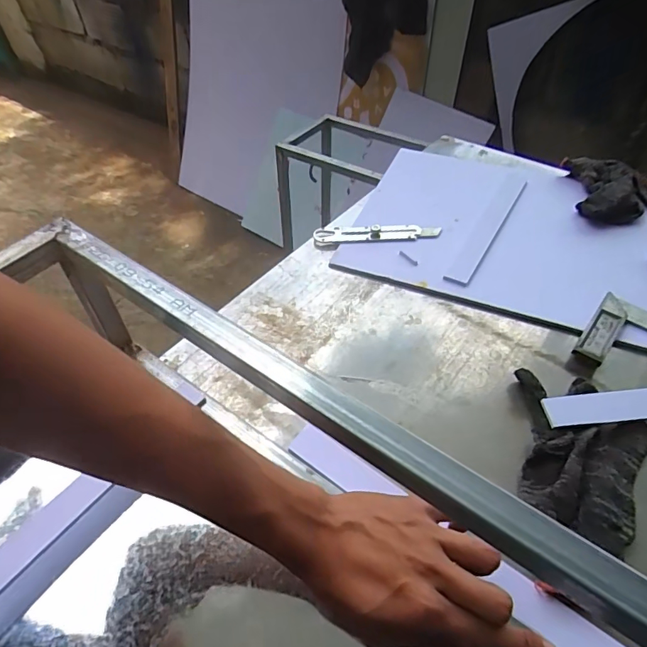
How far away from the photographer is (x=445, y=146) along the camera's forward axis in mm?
727

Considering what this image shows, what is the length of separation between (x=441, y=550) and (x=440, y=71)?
51.06 inches

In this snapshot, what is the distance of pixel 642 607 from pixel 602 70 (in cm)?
117.9

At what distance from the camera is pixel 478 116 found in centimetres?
126.2

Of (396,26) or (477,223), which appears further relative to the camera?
(396,26)

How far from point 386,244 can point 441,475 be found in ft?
1.24

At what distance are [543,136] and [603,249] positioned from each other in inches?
29.61

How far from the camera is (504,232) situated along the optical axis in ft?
1.86

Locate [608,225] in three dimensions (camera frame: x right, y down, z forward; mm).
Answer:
(347, -120, 565)

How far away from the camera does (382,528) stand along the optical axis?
0.986 ft

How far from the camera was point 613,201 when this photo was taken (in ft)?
1.88

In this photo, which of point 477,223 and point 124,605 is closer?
point 124,605

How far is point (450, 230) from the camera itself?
573 mm

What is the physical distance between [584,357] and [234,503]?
1.158ft

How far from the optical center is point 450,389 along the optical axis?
17.06 inches

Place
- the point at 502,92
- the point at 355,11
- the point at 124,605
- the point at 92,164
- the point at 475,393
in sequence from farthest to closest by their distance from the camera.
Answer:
the point at 92,164, the point at 355,11, the point at 502,92, the point at 475,393, the point at 124,605

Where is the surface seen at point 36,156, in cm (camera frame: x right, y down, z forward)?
(-133.8, -78.0, 215.8)

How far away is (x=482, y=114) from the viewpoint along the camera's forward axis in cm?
125.1

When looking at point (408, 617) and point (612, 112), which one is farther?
point (612, 112)

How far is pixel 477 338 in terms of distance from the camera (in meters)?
0.47

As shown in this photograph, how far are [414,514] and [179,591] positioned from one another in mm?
178

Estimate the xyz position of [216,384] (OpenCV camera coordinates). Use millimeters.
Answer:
(-104, 59, 448)

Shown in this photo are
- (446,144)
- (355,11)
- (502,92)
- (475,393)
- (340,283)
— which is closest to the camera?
(475,393)
